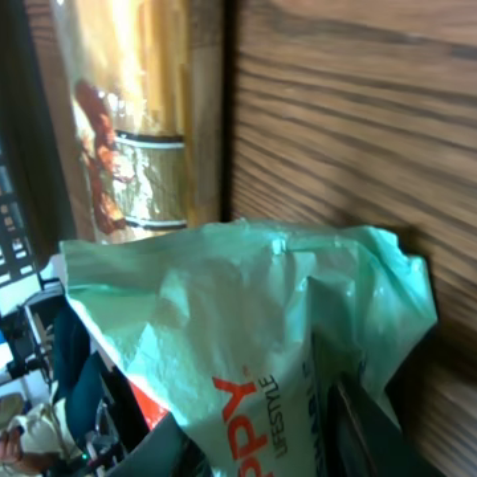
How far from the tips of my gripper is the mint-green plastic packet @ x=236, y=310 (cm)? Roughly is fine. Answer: 3 cm
